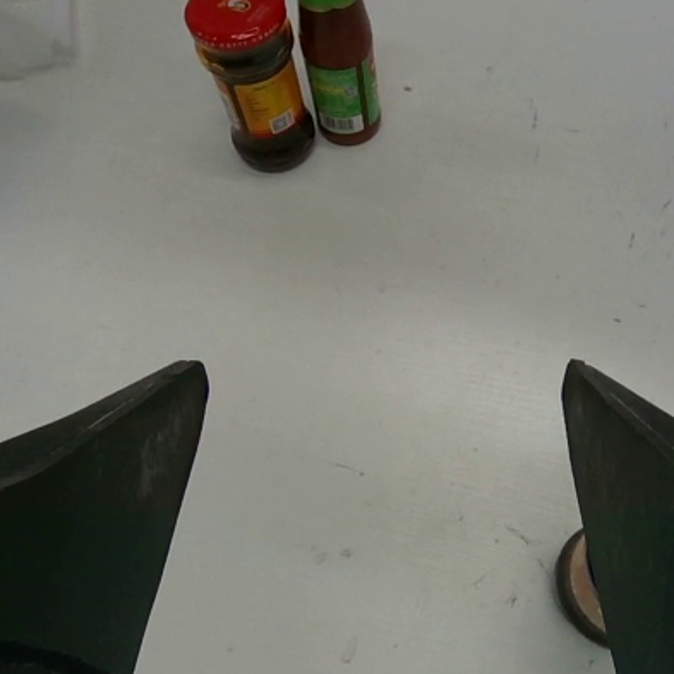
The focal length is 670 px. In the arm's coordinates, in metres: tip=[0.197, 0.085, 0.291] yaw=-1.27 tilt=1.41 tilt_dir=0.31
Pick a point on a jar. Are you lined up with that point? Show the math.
Jar: at (252, 71)
Going straight down, the gripper lands at: (425, 571)
Error right in the image ≈ -0.110 m
Error up in the image ≈ 0.296 m
Image right, in the arm's axes = (cos(yaw), sin(yaw)) = (cos(-1.27), sin(-1.27)) = (0.296, -0.955)
Image up, in the arm's axes = (-sin(yaw), cos(yaw)) = (0.955, 0.296)
Move = error right · image right + error up · image up = -0.110 · (0.296, -0.955) + 0.296 · (0.955, 0.296) = (0.250, 0.193) m
New position = tip + move = (0.197, 0.085) + (0.250, 0.193) = (0.447, 0.278) m
Distance to move = √(0.250² + 0.193²) = 0.316 m
Lined up (within 0.02 m)? 0.316 ≥ 0.02, so no
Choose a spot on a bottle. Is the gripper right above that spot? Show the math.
Bottle: at (328, 16)
Going straight down, the gripper lands at: (425, 571)
Error right in the image ≈ -0.059 m
Error up in the image ≈ 0.325 m
Image right, in the arm's axes = (cos(yaw), sin(yaw)) = (cos(-1.27), sin(-1.27)) = (0.296, -0.955)
Image up, in the arm's axes = (-sin(yaw), cos(yaw)) = (0.955, 0.296)
Move = error right · image right + error up · image up = -0.059 · (0.296, -0.955) + 0.325 · (0.955, 0.296) = (0.293, 0.153) m
New position = tip + move = (0.197, 0.085) + (0.293, 0.153) = (0.490, 0.238) m
Distance to move = √(0.293² + 0.153²) = 0.331 m
Lined up (within 0.02 m)? 0.331 ≥ 0.02, so no
